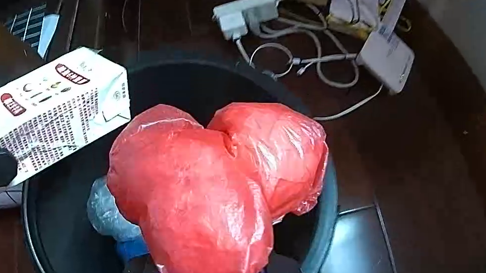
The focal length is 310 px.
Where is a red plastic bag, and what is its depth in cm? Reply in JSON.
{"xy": [279, 146], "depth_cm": 11.1}
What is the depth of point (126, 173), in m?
0.11
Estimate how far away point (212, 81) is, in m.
0.27
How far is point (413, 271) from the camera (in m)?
0.37
